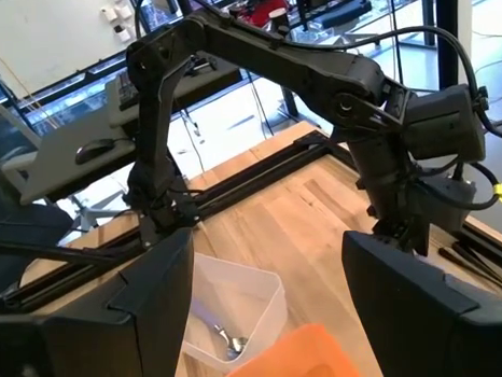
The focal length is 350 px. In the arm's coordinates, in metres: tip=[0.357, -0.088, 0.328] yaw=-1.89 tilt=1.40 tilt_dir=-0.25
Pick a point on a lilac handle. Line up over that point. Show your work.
Lilac handle: pixel (212, 323)
Where the gripper would land: below the image
Offset right in the image ≈ -0.177 m
Offset up in the image ≈ 0.240 m
Image right, in the arm's axes = (cos(yaw), sin(yaw)) = (cos(-1.89), sin(-1.89)) = (-0.314, -0.949)
Image up, in the arm's axes = (-sin(yaw), cos(yaw)) = (0.949, -0.314)
Move = offset right × image right + offset up × image up = -0.177 × (-0.314, -0.949) + 0.240 × (0.949, -0.314) = (0.283, 0.093) m
Target = tip + move = (0.357, -0.088) + (0.283, 0.093) = (0.640, 0.005) m
Length of the move = √(0.283² + 0.093²) = 0.298 m
Lined up before the move (within 0.02 m)? 0.298 ≥ 0.02, so no
